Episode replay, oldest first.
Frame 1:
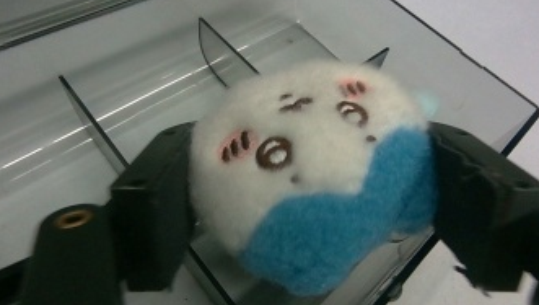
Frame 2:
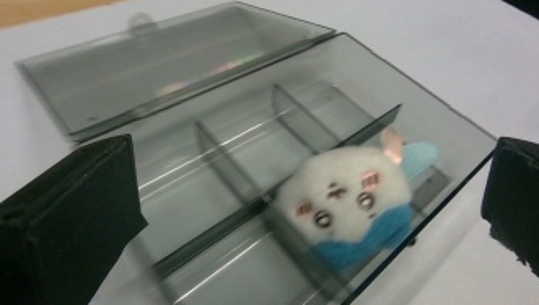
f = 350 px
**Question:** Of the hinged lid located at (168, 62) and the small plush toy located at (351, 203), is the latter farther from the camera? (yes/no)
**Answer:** No.

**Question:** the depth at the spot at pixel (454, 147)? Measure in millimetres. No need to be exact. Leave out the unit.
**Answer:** 212

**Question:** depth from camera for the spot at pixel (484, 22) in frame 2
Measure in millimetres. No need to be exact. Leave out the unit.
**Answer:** 377

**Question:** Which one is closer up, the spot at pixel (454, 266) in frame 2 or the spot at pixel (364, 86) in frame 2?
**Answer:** spot at pixel (454, 266) in frame 2

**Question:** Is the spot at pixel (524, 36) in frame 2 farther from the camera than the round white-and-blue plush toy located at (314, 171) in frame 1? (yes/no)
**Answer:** Yes.

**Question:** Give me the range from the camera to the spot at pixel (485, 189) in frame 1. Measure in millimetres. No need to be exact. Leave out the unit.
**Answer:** 63

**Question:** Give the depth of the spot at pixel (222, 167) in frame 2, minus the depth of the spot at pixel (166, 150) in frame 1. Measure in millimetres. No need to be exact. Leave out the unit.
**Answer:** 125

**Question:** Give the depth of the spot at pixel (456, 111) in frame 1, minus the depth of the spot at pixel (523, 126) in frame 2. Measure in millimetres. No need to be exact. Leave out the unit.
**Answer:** -127

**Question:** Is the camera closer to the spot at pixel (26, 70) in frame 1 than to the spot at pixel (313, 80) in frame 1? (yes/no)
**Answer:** No.

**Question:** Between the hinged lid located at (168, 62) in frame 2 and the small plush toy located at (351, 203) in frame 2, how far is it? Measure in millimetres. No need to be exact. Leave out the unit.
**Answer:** 176

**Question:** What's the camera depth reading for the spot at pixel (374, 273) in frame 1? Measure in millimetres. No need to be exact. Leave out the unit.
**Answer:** 128

